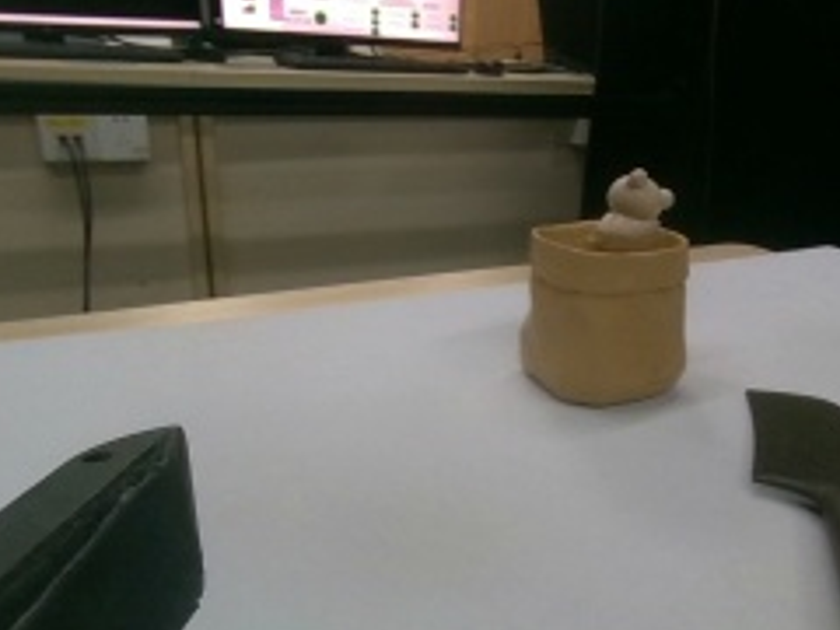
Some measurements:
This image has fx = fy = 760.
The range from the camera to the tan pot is 35.3 centimeters.
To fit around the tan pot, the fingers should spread 7.4 centimeters.
